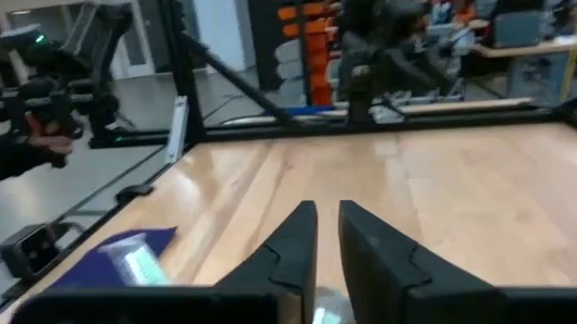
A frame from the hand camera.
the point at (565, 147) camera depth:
0.536 m
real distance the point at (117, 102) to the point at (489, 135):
0.769 m
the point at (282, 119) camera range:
0.731 m
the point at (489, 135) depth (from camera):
0.614 m
